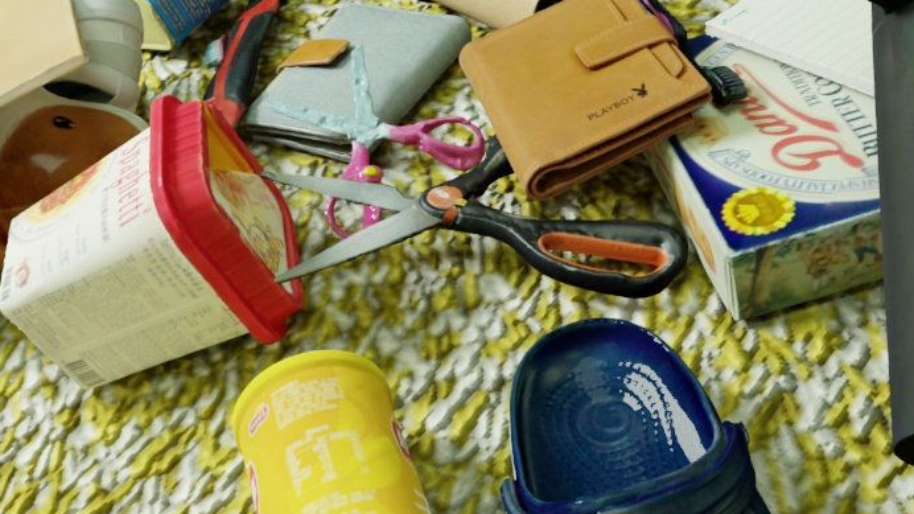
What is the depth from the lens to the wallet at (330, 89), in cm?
77.5
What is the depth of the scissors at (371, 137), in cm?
70.4
